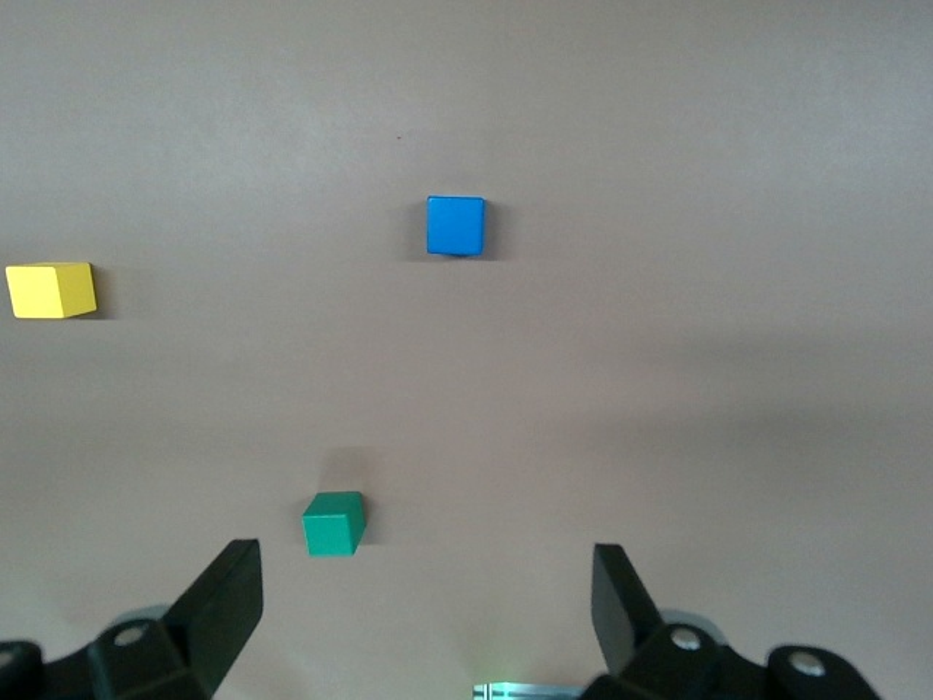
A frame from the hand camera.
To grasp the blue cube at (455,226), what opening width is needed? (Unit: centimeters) 5.3 cm
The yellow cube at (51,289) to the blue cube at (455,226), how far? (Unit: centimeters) 39.0 cm
